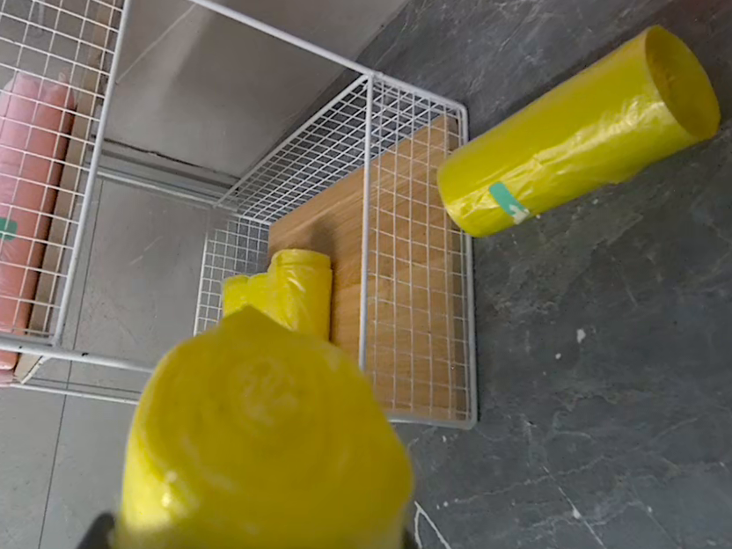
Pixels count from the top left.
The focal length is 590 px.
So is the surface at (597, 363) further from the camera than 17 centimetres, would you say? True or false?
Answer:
true
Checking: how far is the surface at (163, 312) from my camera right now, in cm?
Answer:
The camera sees the surface at (163, 312) at a depth of 76.6 centimetres.
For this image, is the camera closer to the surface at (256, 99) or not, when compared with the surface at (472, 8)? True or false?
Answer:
false
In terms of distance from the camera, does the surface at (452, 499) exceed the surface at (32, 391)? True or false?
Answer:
false
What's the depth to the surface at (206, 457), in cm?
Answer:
The surface at (206, 457) lies at roughly 7.2 centimetres from the camera.
